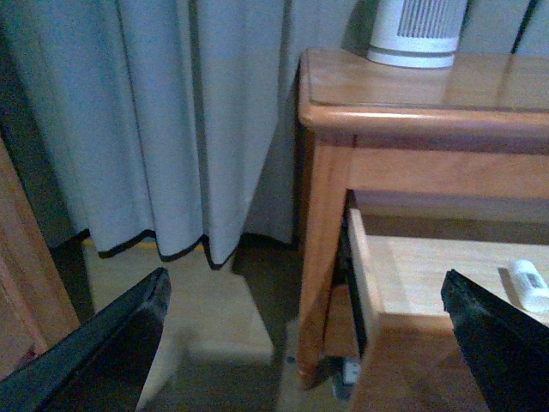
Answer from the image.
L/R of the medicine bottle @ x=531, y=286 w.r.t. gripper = Right.
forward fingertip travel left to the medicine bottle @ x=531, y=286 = 14.6cm.
